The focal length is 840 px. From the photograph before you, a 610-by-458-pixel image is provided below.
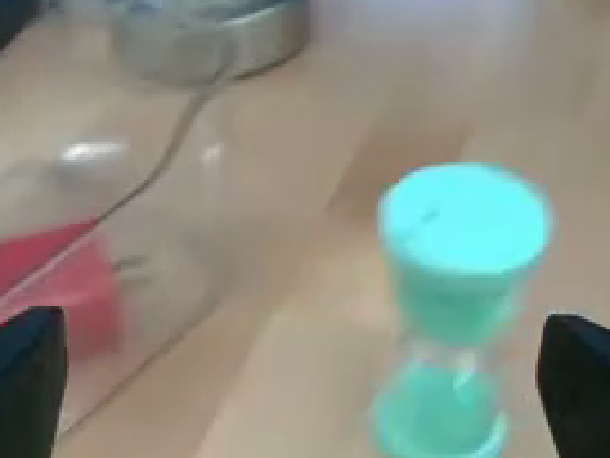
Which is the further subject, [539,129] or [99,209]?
[539,129]

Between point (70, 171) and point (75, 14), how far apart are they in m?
0.17

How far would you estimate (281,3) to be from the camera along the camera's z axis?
1.544 feet

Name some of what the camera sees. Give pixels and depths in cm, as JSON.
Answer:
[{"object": "hourglass", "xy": [454, 320], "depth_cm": 23.3}]

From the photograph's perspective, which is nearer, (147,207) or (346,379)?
(346,379)

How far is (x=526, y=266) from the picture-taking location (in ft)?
0.72

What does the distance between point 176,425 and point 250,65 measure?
0.781 feet

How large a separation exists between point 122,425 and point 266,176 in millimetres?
150

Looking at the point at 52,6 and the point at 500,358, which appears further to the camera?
the point at 52,6

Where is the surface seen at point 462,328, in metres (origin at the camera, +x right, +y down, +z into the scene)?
(0.042, 0.027, 0.236)

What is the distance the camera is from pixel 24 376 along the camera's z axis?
0.09 m

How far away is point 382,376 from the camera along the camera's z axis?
0.31m

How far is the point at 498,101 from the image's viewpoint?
0.44m

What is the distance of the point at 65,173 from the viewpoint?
1.338ft

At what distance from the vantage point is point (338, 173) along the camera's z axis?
15.83 inches

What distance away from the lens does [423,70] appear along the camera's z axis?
468 mm

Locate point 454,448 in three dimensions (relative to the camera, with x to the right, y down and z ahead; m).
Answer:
(0.047, 0.071, 0.277)

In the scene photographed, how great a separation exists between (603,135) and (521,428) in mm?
183
